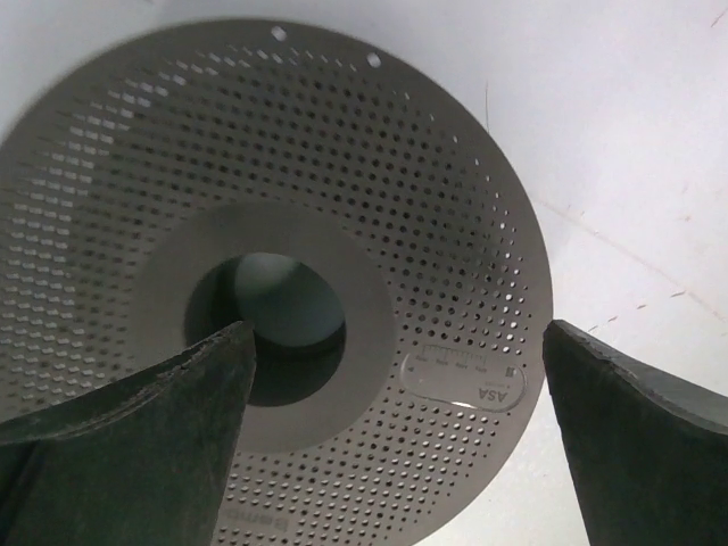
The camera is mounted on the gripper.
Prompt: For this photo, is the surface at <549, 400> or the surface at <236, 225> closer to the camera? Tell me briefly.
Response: Going with the surface at <236, 225>.

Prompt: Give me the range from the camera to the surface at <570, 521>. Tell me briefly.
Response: Depth: 25.7 centimetres.

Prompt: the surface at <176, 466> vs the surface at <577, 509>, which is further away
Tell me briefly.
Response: That would be the surface at <577, 509>.

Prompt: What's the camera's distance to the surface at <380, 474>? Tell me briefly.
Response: That's 17.8 centimetres.

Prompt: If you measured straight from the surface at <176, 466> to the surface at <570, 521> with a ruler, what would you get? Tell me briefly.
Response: My estimate is 23.7 centimetres.

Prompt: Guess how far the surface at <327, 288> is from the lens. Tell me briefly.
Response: Its depth is about 23.2 centimetres.

